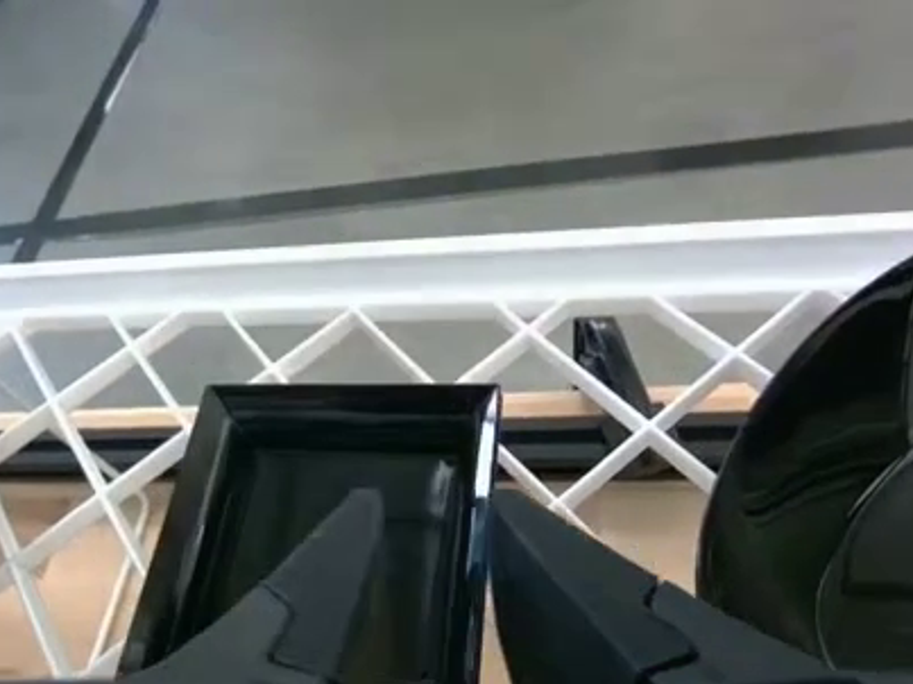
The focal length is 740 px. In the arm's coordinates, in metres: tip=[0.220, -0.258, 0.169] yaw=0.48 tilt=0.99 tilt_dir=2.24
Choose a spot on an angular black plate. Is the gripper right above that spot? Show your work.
Angular black plate: pixel (291, 442)
Going straight down, the gripper lands at: (483, 590)
Error right in the image: about -0.039 m
Error up in the image: about 0.036 m
Image right, in the arm's axes = (cos(yaw), sin(yaw)) = (cos(0.48), sin(0.48)) = (0.887, 0.462)
Image up, in the arm's axes = (-sin(yaw), cos(yaw)) = (-0.462, 0.887)
Move = error right * image right + error up * image up = -0.039 * (0.887, 0.462) + 0.036 * (-0.462, 0.887) = (-0.051, 0.014) m
Goal = tip + move = (0.220, -0.258) + (-0.051, 0.014) = (0.169, -0.244) m
Length of the move = sqrt((-0.051)^2 + 0.014^2) = 0.053 m
Lined up (within 0.02 m)? 0.053 >= 0.02, so no
